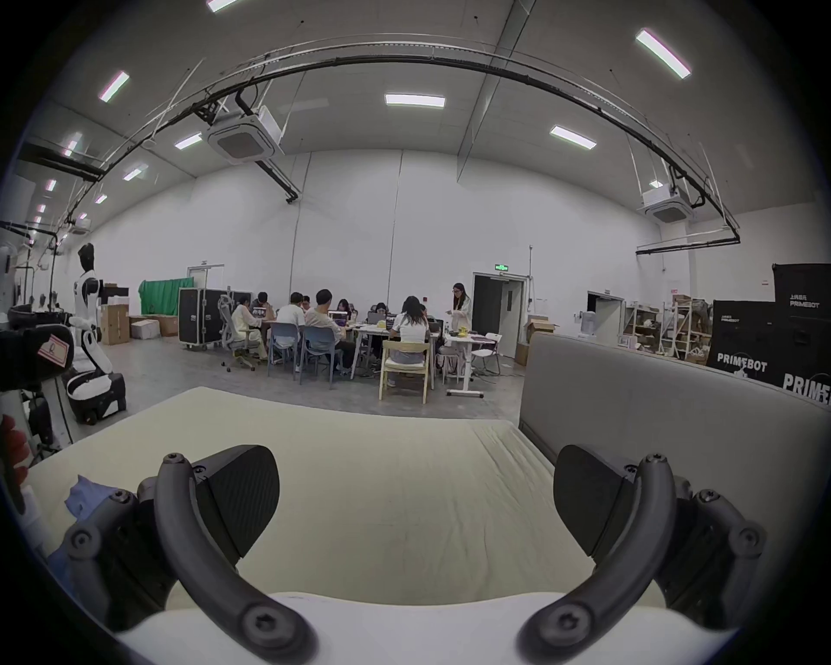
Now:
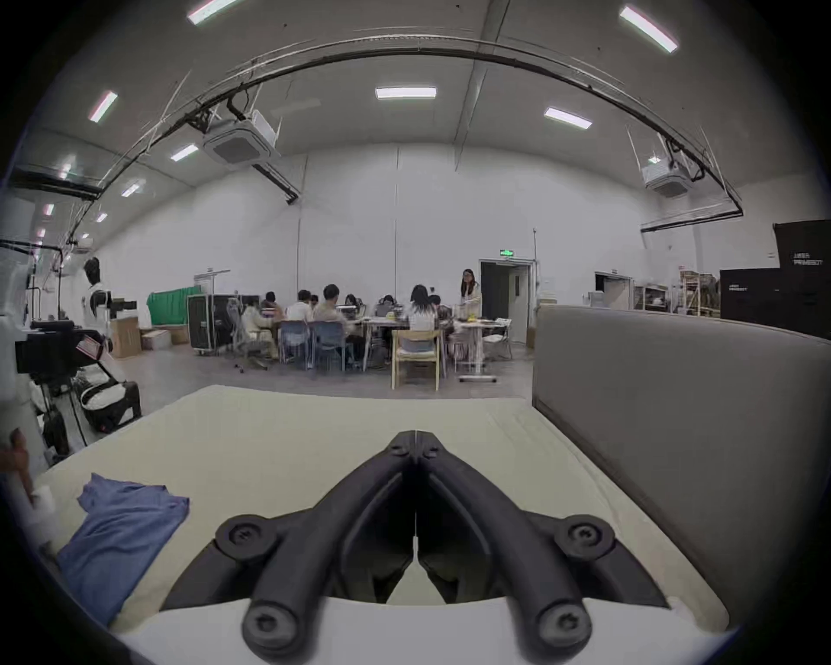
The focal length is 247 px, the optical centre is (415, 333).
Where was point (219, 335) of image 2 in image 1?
[208, 331]
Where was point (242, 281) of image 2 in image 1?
[235, 276]
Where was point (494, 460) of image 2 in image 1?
[479, 487]
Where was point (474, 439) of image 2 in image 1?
[460, 464]
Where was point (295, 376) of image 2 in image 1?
[282, 379]
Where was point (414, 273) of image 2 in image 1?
[406, 282]
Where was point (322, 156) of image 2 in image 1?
[325, 157]
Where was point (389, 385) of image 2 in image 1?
[376, 395]
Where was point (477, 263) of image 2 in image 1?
[471, 275]
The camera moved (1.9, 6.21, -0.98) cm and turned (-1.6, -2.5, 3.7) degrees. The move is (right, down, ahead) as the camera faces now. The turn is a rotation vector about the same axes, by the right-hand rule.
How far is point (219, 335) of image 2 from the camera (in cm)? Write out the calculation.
In image 1: (208, 331)
Lens distortion: too large to triangulate
Depth by eye ≈ 422.7 cm
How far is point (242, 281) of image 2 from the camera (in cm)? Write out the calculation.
In image 1: (235, 276)
Lens distortion: too large to triangulate
Depth by eye ≈ 580.6 cm
